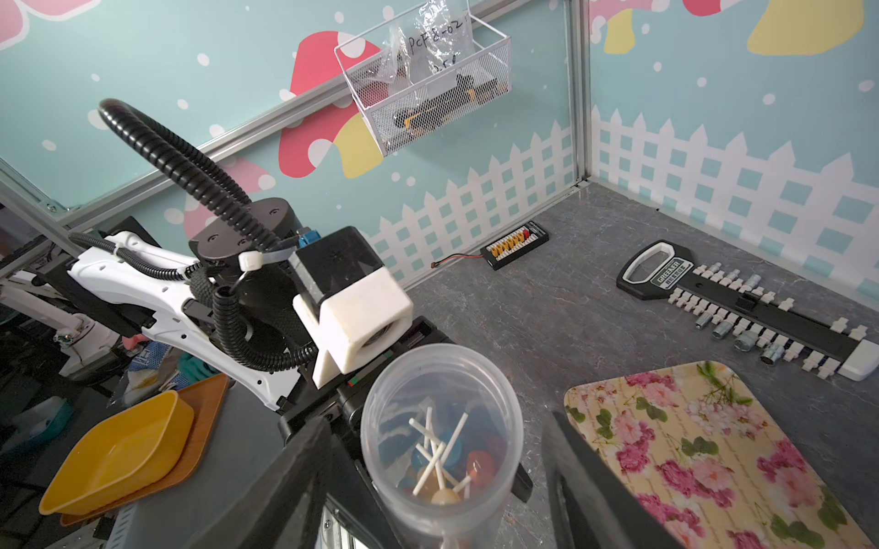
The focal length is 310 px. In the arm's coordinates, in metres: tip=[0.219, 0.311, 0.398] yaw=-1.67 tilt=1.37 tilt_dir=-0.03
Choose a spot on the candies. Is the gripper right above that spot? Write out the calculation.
Candies: pixel (442, 461)
Spot straight below the gripper: (447, 460)
Gap right in the image ≈ -0.002 m
Gap up in the image ≈ 0.001 m
Image right, in the arm's axes = (cos(yaw), sin(yaw)) = (cos(-1.67), sin(-1.67)) = (-0.099, -0.995)
Image up, in the arm's axes = (-sin(yaw), cos(yaw)) = (0.995, -0.099)
Move = gap right * image right + gap up * image up = -0.002 * (-0.099, -0.995) + 0.001 * (0.995, -0.099) = (0.001, 0.002) m
Goal = tip + move = (0.219, 0.311) + (0.001, 0.002) = (0.220, 0.313) m
Length of the move = sqrt(0.001^2 + 0.002^2) = 0.002 m
Lined up (within 0.02 m)? 0.002 < 0.02, so yes
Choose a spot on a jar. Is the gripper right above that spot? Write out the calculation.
Jar: pixel (505, 409)
Spot straight below the gripper: (447, 460)
Gap right in the image ≈ 0.022 m
Gap up in the image ≈ 0.014 m
Image right, in the arm's axes = (cos(yaw), sin(yaw)) = (cos(-1.67), sin(-1.67)) = (-0.099, -0.995)
Image up, in the arm's axes = (-sin(yaw), cos(yaw)) = (0.995, -0.099)
Move = gap right * image right + gap up * image up = 0.022 * (-0.099, -0.995) + 0.014 * (0.995, -0.099) = (0.012, -0.023) m
Goal = tip + move = (0.219, 0.311) + (0.012, -0.023) = (0.231, 0.288) m
Length of the move = sqrt(0.012^2 + (-0.023)^2) = 0.026 m
Lined up (within 0.02 m)? 0.026 >= 0.02, so no
